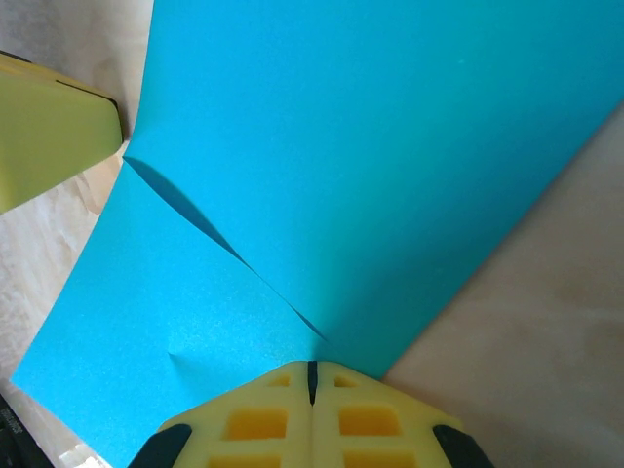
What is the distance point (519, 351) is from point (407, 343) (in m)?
0.021

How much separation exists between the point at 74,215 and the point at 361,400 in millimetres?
148

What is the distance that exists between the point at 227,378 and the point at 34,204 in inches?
5.79

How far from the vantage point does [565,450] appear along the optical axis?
0.064 m

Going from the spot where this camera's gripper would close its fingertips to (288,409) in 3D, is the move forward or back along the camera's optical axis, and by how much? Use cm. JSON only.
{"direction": "back", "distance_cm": 2.5}

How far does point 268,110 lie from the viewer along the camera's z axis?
82 mm

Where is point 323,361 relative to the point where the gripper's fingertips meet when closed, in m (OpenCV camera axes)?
(0.002, -0.006, -0.003)

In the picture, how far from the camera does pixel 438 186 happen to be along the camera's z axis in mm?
65

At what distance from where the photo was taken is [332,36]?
6.9cm

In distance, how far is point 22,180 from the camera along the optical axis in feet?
0.312

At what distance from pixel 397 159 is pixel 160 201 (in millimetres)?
76

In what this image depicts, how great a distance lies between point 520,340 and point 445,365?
1.5 centimetres

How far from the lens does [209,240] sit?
10.5 centimetres

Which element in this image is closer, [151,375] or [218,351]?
[218,351]

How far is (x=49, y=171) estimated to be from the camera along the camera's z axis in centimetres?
10.0

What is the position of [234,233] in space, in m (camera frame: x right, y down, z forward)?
(-0.020, -0.001, 0.099)

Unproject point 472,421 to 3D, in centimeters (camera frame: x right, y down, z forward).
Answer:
(3.1, 3.5, 7.3)

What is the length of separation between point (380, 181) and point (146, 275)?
0.089 metres

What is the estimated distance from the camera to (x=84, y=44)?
12.1 cm

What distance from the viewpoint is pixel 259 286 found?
3.89 inches

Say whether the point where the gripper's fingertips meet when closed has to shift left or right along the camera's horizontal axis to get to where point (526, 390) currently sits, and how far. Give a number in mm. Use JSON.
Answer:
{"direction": "right", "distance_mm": 36}

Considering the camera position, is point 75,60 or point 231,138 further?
point 75,60

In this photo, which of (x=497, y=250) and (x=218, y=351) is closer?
(x=497, y=250)

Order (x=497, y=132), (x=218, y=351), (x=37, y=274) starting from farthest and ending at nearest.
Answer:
1. (x=37, y=274)
2. (x=218, y=351)
3. (x=497, y=132)

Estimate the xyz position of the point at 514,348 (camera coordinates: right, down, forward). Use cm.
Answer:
(3.4, 1.9, 6.5)

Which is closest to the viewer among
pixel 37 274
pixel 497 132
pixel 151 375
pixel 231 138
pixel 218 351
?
pixel 497 132

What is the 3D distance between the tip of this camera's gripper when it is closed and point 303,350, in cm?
0.8
